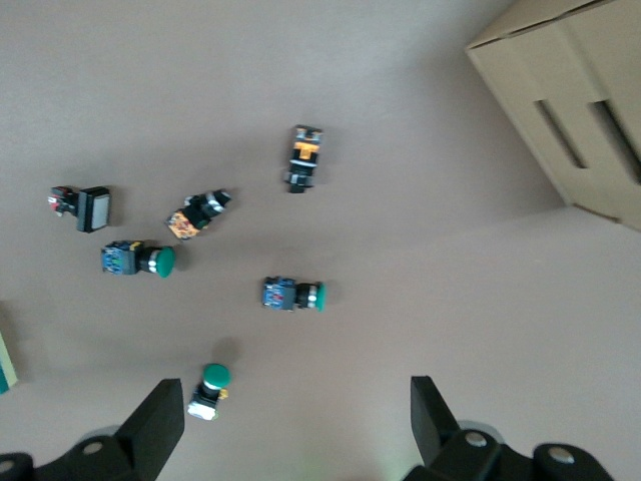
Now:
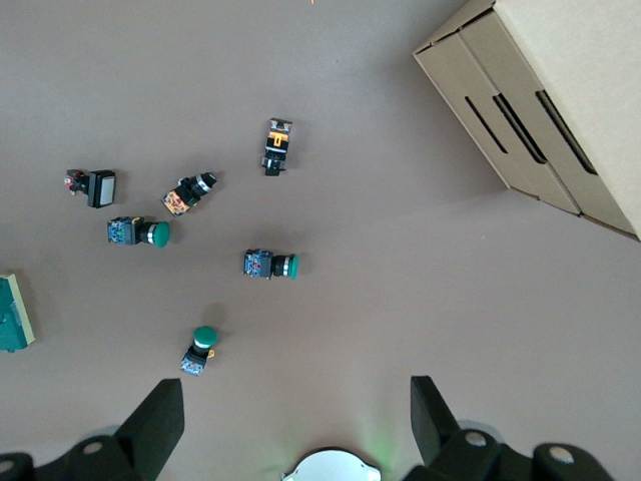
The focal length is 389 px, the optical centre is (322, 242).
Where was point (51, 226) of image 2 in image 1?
[34, 253]
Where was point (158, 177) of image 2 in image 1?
[161, 195]
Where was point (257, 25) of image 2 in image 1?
[281, 13]
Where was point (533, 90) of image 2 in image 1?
out of view
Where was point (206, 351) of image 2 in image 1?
[217, 392]
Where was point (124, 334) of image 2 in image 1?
[122, 373]
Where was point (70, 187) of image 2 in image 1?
[56, 208]
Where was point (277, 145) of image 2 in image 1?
[305, 158]
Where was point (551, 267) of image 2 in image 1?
[611, 292]
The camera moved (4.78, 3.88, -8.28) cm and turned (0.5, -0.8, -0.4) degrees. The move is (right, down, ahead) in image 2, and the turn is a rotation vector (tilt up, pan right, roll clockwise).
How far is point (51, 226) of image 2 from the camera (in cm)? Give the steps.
Same point in image 1: (34, 253)
Lens distortion: small
With the camera's turn undone = (34, 253) rotated by (-0.5, 0.8, 0.4) degrees = (42, 254)
Parallax in y = 254 - 226 = 28 px
Pixels from centre = 254 - 242 = 12 px
Depth = (focal length * move down - pixels from centre * move ahead) / parallax = (389 * 3.88 - 12 * (-8.28)) / 28 = (1509.32 - (-99.36)) / 28 = 1608.68 / 28 = 57.5 cm
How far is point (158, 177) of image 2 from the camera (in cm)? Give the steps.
Same point in image 1: (161, 195)
Lens distortion: small
With the camera's turn undone = (161, 195) rotated by (-0.5, 0.8, 0.4) degrees = (168, 198)
Parallax in y = 198 - 177 = 21 px
Pixels from centre = 198 - 242 = -44 px
Depth = (focal length * move down - pixels from centre * move ahead) / parallax = (389 * 3.88 - (-44) * (-8.28)) / 21 = (1509.32 - 364.32) / 21 = 1145 / 21 = 54.5 cm
